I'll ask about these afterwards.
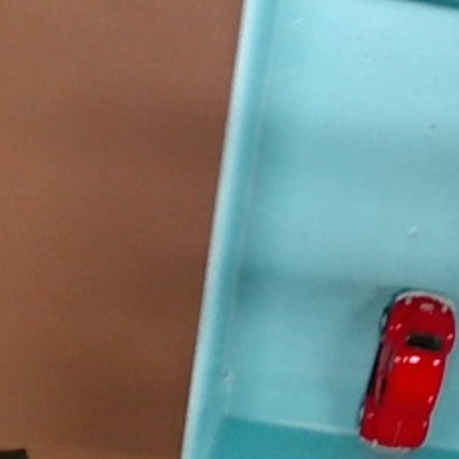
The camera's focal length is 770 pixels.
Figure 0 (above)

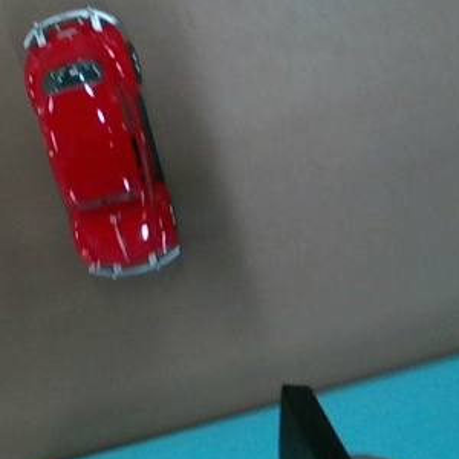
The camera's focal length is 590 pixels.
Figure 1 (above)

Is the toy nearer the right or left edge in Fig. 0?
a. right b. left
a. right
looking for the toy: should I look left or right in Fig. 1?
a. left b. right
a. left
